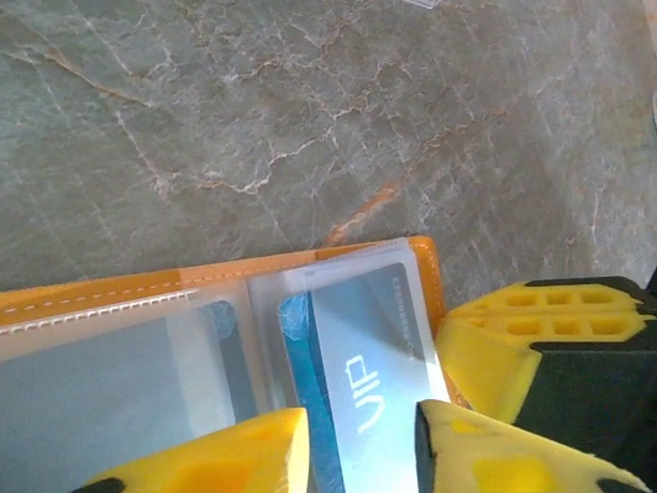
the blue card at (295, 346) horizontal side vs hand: left
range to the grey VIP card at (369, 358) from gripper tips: 49 millimetres
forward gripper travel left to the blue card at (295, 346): 38 millimetres
